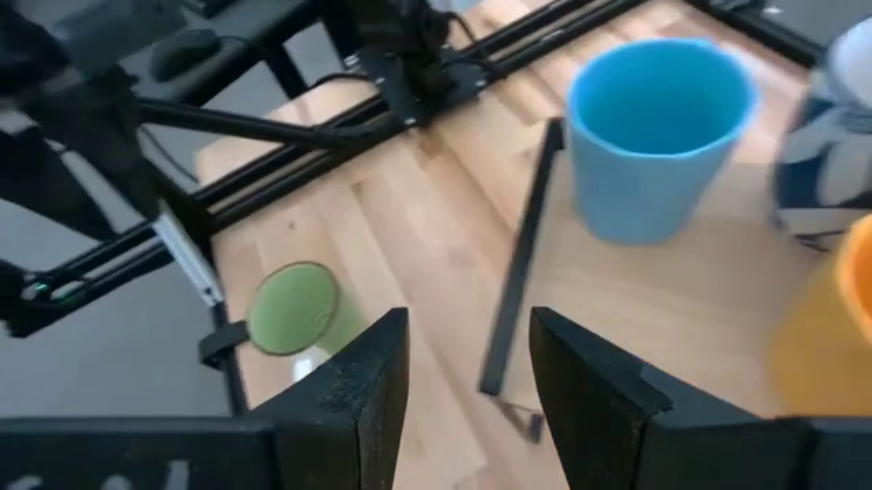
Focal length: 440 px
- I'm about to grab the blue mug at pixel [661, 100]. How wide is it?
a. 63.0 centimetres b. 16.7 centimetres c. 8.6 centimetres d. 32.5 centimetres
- c
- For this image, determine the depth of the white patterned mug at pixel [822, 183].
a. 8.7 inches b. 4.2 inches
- a
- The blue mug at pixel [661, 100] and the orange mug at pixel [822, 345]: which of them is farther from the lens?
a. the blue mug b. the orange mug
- a
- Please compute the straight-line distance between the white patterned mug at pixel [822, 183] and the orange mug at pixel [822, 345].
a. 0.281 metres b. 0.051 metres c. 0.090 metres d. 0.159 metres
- c
